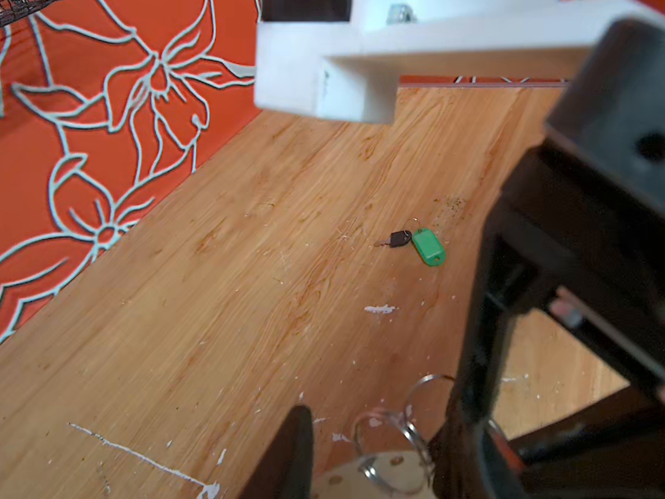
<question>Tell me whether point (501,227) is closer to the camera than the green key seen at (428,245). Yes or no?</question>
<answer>Yes</answer>
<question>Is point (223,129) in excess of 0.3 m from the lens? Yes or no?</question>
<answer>Yes</answer>
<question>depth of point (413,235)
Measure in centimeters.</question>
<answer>About 41.3 cm</answer>
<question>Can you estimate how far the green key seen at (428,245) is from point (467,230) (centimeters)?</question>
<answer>About 4.3 cm</answer>
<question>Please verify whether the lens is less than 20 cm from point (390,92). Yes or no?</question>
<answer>Yes</answer>
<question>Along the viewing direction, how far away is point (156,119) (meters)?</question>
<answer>About 0.645 m</answer>
